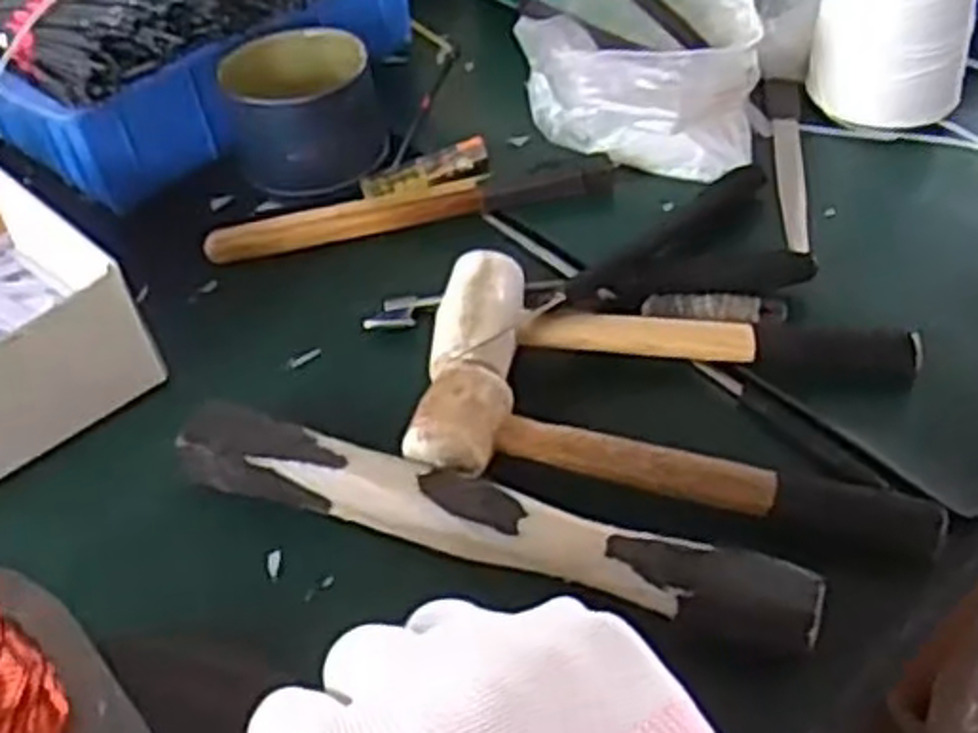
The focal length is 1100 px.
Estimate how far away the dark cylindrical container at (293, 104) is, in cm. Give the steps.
Opposite edges: (282, 30), (328, 197)
Physical size ≈ 11.5 cm
Size in pixels = √((328 - 282)² + (197 - 30)²) = 173 px
Depth = focal length × physical size / size in pixels = 1100 × 11.5 / 173 = 73.1 cm
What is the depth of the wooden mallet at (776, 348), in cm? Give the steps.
Opposite edges: (433, 329), (917, 335)
Physical size ≈ 26.6 cm
Size in pixels = √((917 - 433)² + (335 - 329)²) = 484 px
Depth = focal length × physical size / size in pixels = 1100 × 26.6 / 484 = 60.5 cm
